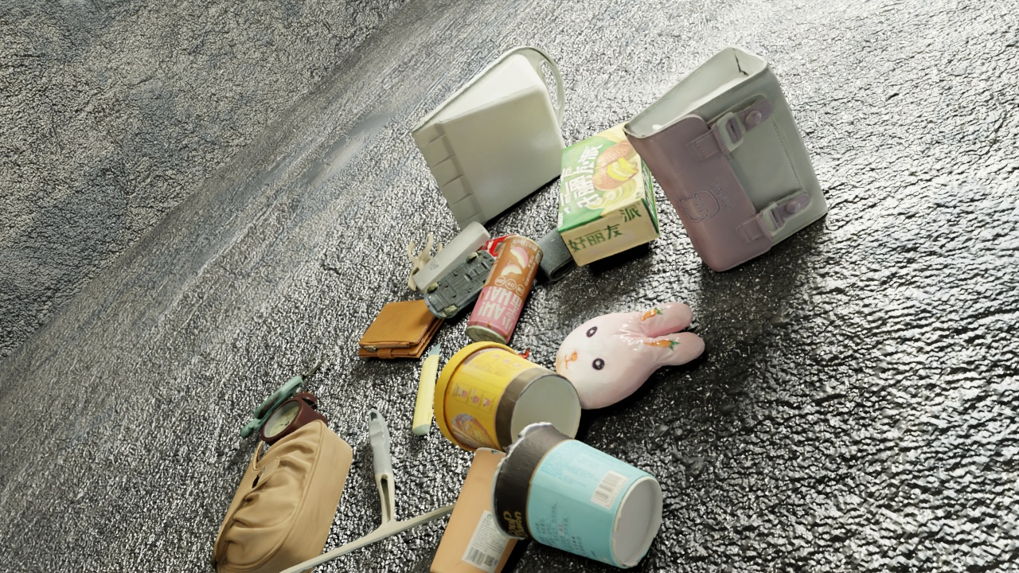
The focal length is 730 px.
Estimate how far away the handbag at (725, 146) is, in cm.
76.3
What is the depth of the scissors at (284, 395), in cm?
108.6
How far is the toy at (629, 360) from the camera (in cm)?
76.9
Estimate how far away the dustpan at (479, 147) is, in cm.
115.0
